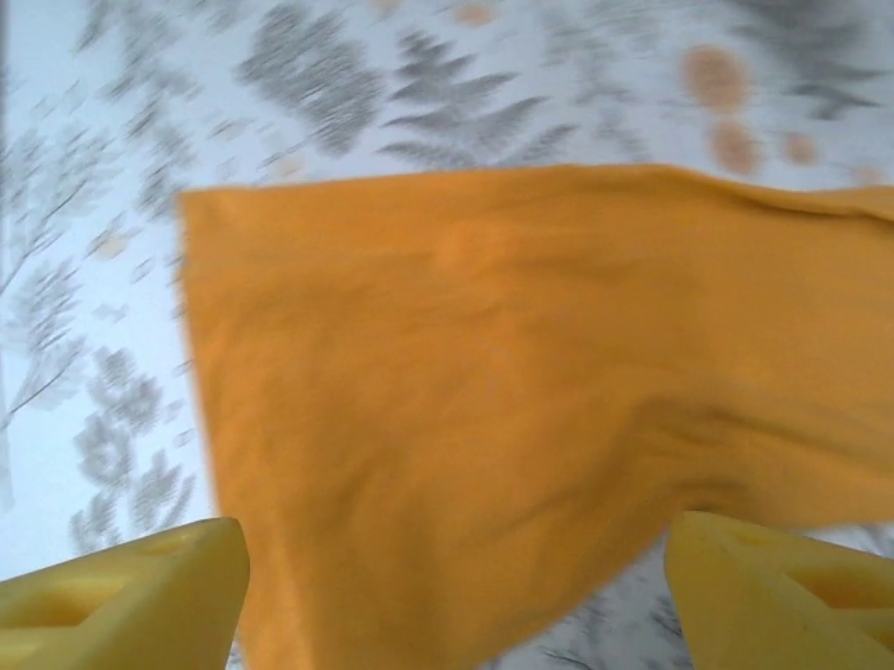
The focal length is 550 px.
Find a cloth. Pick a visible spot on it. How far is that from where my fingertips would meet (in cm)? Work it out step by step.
Where the fingertips would meet: pixel (458, 542), depth ≈ 9.3 cm
Cloth: pixel (532, 390), depth ≈ 21.0 cm
Ahead = object depth - fingertip depth = 21.0 - 9.3 = 11.7 cm
Right of the fingertips ≈ 3.0 cm
Down from the fingertips ≈ -1.4 cm
Straight-line distance = sqrt(ahead^2 + right^2 + down^2) = sqrt(11.7^2 + 3.0^2 + (-1.4)^2) = 12.2 cm
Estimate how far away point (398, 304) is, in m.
0.203
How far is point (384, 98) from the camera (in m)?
0.237
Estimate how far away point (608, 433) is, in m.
0.212
